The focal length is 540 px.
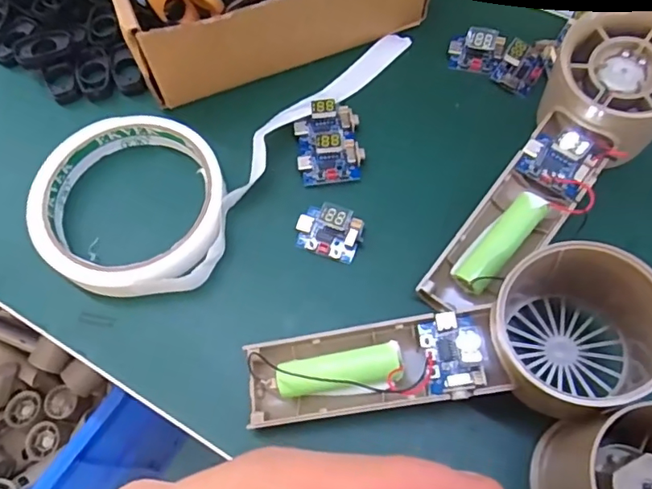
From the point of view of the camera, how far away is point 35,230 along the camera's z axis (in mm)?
255

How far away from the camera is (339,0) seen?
278mm

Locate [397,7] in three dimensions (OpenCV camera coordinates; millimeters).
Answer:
(40, -132, 302)

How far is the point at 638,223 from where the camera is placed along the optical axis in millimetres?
264

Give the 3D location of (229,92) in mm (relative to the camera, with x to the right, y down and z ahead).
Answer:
(-54, -85, 304)

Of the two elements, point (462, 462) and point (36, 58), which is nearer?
point (462, 462)

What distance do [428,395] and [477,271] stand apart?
0.190 feet

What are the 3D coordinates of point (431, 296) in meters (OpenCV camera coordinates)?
(0.047, 0.023, 0.240)

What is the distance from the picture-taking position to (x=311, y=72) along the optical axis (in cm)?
30.7

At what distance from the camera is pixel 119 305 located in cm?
25.6

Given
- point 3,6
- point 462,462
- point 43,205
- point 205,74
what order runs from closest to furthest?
point 462,462 → point 43,205 → point 205,74 → point 3,6

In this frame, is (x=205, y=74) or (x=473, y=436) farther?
(x=205, y=74)

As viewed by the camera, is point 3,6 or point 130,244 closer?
point 130,244

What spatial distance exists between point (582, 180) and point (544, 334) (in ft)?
0.231

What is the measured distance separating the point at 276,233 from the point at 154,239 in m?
0.064

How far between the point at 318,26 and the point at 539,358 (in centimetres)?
19.9

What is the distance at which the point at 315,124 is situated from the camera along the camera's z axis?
288mm

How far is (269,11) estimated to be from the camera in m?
0.264

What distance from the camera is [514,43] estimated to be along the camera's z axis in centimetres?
29.5

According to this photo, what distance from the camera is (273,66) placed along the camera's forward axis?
300mm

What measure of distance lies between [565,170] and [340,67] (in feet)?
0.443

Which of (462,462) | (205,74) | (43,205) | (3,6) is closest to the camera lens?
(462,462)

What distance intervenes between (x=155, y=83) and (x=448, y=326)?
0.629 feet
